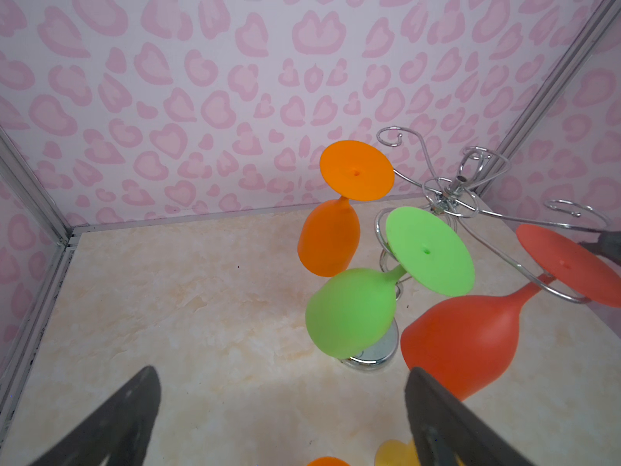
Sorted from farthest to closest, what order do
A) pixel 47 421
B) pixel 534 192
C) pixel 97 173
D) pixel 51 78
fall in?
pixel 534 192 → pixel 97 173 → pixel 51 78 → pixel 47 421

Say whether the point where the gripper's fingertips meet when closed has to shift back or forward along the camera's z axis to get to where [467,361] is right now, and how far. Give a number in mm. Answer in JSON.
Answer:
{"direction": "forward", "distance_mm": 167}

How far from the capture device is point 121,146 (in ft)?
1.635

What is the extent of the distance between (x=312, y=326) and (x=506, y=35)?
2.300 feet

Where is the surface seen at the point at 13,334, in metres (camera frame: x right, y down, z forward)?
(-0.571, 0.183, 0.432)

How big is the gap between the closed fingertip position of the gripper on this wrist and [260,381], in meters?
0.395

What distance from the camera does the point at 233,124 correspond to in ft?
1.789

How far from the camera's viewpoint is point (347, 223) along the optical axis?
0.338m

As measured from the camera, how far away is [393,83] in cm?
59.8

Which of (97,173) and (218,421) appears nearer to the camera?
(218,421)

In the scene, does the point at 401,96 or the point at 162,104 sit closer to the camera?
the point at 162,104

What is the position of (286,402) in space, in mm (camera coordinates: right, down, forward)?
(-42, 258, 422)

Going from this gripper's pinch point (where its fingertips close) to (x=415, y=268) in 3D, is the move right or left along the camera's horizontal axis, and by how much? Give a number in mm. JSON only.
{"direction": "right", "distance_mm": 86}

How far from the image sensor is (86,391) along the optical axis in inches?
14.77

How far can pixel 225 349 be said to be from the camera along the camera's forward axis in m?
0.456

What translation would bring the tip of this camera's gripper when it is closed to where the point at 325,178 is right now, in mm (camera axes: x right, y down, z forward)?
(25, -100, 164)

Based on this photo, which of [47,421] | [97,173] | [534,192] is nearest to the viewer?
[47,421]

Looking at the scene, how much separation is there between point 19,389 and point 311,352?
48.9 centimetres

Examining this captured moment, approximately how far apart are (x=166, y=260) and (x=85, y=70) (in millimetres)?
356

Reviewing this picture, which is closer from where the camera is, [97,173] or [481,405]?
[481,405]

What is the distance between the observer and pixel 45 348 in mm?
399

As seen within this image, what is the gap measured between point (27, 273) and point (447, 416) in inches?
29.42

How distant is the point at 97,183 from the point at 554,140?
111.5 cm

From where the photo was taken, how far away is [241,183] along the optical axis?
65.1 centimetres

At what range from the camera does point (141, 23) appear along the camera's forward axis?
0.390m

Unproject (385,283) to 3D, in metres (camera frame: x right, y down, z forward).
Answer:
(0.071, 0.047, 0.267)

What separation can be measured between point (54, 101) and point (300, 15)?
461 mm
